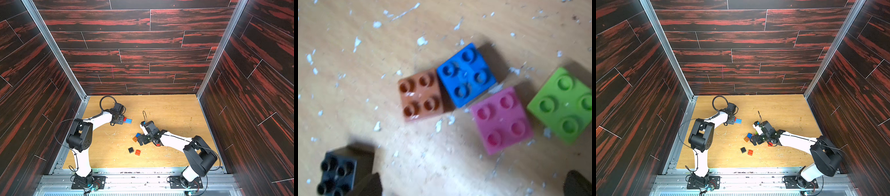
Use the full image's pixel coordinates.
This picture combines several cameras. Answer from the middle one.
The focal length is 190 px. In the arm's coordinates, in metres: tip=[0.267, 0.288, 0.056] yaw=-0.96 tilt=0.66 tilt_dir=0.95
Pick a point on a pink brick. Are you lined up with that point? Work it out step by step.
Pink brick: pixel (502, 120)
Going straight down, the gripper lands at: (485, 157)
Gap right in the picture ≈ 0.014 m
Gap up in the picture ≈ 0.027 m
Picture right, in the arm's axes = (cos(yaw), sin(yaw)) = (cos(-0.96), sin(-0.96)) = (0.574, -0.819)
Picture up, in the arm's axes = (-sin(yaw), cos(yaw)) = (0.819, 0.574)
Move = gap right × picture right + gap up × picture up = 0.014 × (0.574, -0.819) + 0.027 × (0.819, 0.574) = (0.030, 0.004) m
Target = tip + move = (0.267, 0.288) + (0.030, 0.004) = (0.297, 0.292) m
Distance to move = √(0.030² + 0.004²) = 0.030 m
Lined up (within 0.02 m)? 0.030 ≥ 0.02, so no
